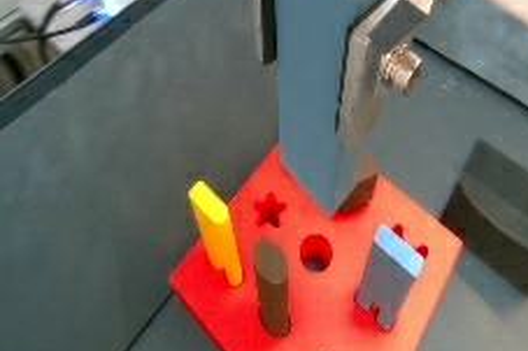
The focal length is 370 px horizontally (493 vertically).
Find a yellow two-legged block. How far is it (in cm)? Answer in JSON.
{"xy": [215, 219], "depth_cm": 30.5}
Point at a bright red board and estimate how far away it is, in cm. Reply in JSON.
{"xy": [326, 317], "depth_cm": 36.8}
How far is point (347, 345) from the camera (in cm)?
35.5
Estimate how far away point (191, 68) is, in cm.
44.1
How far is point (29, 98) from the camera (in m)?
0.371
